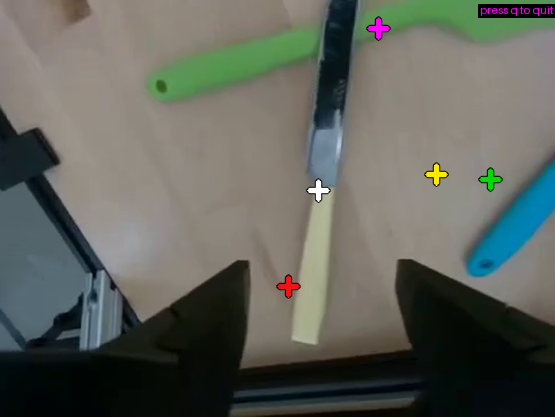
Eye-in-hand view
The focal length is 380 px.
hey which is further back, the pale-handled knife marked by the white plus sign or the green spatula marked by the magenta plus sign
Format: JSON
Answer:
{"result": "pale-handled knife"}
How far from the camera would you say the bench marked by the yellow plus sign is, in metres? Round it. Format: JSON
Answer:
{"result_m": 0.19}
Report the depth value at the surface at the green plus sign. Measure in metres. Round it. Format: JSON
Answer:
{"result_m": 0.18}
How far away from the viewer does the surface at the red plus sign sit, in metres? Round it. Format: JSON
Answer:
{"result_m": 0.24}
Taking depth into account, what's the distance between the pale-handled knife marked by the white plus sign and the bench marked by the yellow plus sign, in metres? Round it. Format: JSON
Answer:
{"result_m": 0.06}
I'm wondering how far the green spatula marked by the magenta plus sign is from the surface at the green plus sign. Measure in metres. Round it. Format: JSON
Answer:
{"result_m": 0.09}
